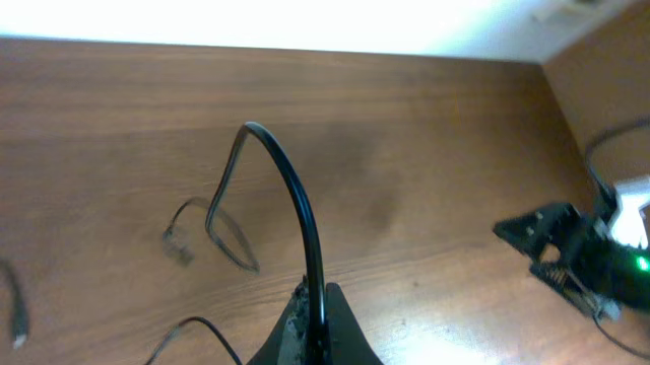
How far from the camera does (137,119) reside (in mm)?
457

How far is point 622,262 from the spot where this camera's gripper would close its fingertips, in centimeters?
34.3

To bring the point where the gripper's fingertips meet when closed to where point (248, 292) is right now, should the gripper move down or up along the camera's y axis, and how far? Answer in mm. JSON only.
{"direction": "down", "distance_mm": 113}

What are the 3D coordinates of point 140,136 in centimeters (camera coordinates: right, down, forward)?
(-25.5, -6.4, 45.1)

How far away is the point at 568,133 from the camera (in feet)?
2.73

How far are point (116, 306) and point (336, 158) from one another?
366 millimetres

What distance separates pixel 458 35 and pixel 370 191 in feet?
1.31

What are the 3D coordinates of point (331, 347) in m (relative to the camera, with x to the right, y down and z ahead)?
(0.001, 0.031, 0.061)

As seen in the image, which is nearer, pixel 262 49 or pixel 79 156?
pixel 79 156

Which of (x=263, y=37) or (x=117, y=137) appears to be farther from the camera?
(x=263, y=37)

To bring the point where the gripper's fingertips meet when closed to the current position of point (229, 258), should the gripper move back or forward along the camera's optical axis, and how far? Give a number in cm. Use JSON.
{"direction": "forward", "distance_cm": 34.9}

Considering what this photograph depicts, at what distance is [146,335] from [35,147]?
0.27m

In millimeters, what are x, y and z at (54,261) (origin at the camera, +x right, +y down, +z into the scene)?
(-311, 89, 374)

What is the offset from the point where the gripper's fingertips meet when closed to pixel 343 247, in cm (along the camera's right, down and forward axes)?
(2.9, 6.6, 41.5)

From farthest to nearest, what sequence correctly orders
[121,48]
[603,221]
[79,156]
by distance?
[121,48]
[79,156]
[603,221]

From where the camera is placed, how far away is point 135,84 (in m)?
0.47

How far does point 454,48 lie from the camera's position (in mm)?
726

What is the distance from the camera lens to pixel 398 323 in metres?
0.50

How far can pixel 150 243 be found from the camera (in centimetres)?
41.5

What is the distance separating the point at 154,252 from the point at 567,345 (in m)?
0.73

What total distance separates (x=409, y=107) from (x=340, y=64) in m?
0.16

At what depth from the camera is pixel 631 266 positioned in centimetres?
29.2

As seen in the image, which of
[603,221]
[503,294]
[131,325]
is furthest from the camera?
[503,294]

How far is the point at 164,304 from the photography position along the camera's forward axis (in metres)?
0.40

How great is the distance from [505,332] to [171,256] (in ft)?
1.83

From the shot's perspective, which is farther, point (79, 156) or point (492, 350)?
point (492, 350)

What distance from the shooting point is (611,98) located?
763mm
